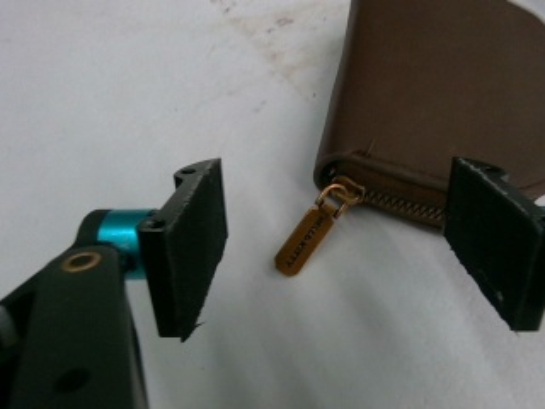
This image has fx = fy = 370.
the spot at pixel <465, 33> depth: 13.3 centimeters
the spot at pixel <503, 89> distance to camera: 12.0 centimeters
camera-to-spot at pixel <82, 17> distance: 18.8 centimeters
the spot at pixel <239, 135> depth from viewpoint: 14.8 centimeters
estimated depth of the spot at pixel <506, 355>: 10.3 centimeters
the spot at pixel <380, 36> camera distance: 13.2 centimeters
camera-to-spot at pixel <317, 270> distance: 11.9 centimeters
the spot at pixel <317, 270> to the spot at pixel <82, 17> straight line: 17.0 centimeters
